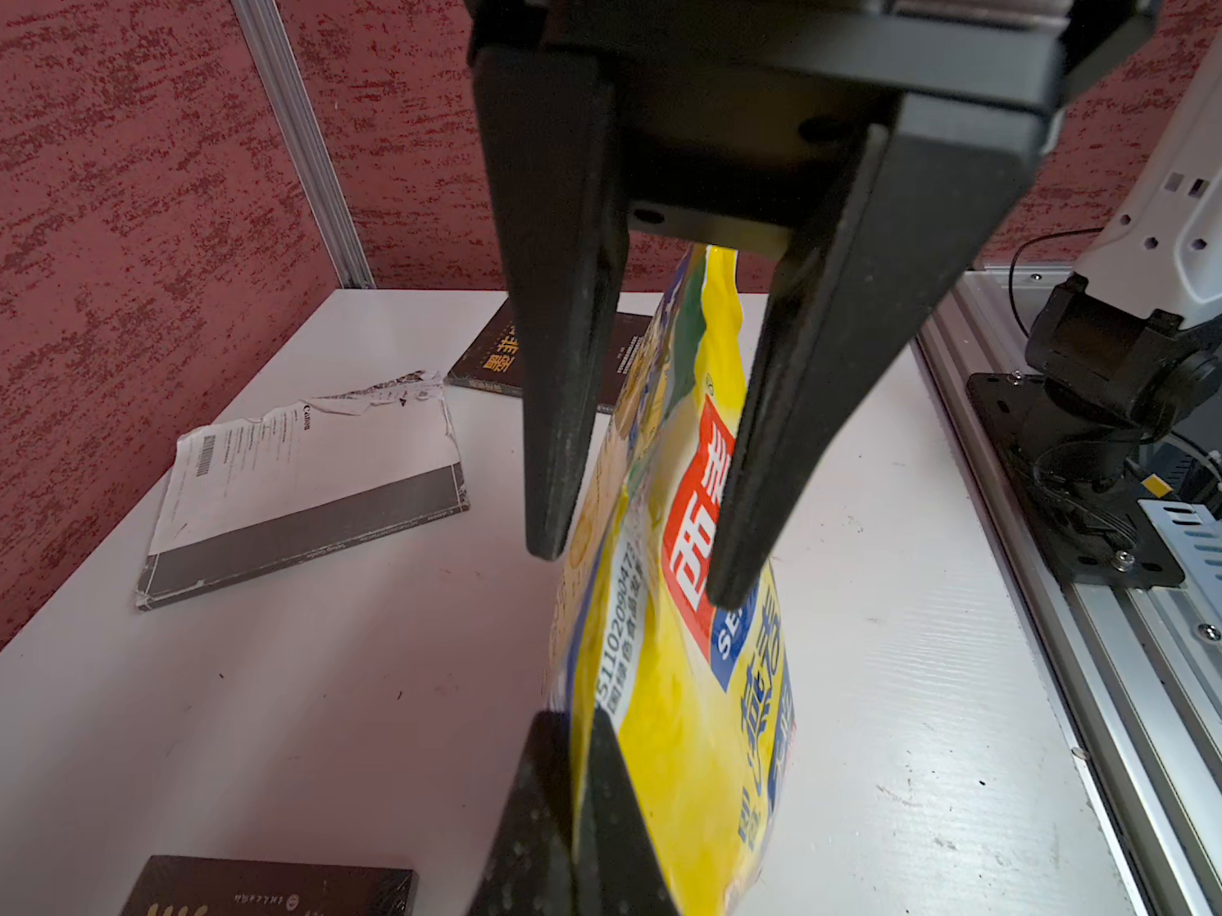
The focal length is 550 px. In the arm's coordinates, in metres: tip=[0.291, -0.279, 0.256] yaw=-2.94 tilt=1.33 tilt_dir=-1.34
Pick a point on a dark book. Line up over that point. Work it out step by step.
Dark book: at (185, 885)
Going straight down, the gripper lands at: (571, 733)
Error right in the image ≈ -0.226 m
Error up in the image ≈ 0.030 m (measured in the arm's xy plane; from this camera angle, the point appears below the landing spot)
Image right, in the arm's axes = (cos(yaw), sin(yaw)) = (cos(-2.94), sin(-2.94)) = (-0.980, -0.200)
Image up, in the arm's axes = (-sin(yaw), cos(yaw)) = (0.200, -0.980)
Move = error right × image right + error up × image up = -0.226 × (-0.980, -0.200) + 0.030 × (0.200, -0.980) = (0.227, 0.016) m
Target = tip + move = (0.291, -0.279) + (0.227, 0.016) = (0.518, -0.263) m
Length of the move = √(0.227² + 0.016²) = 0.228 m
Lined up before moving (within 0.02 m)? 0.228 ≥ 0.02, so no
